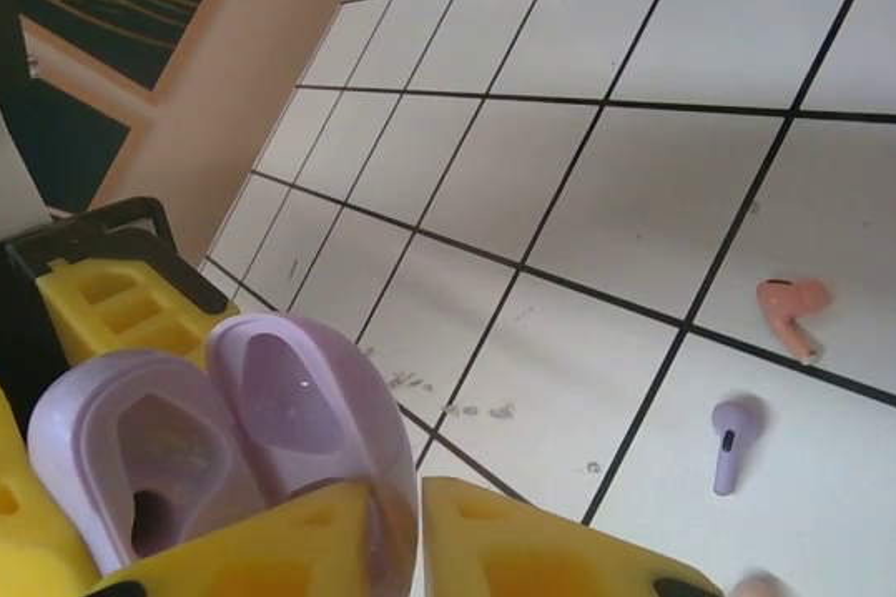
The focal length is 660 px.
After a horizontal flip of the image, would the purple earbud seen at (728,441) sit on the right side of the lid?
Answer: no
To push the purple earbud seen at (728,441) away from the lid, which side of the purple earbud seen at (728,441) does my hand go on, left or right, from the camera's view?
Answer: left
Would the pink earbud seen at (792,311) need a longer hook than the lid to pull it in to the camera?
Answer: yes
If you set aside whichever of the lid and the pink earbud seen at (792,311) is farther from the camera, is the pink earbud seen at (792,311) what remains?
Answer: no
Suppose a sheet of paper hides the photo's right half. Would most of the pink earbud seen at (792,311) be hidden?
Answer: yes
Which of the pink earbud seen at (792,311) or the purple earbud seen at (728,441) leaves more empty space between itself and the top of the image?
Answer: the purple earbud
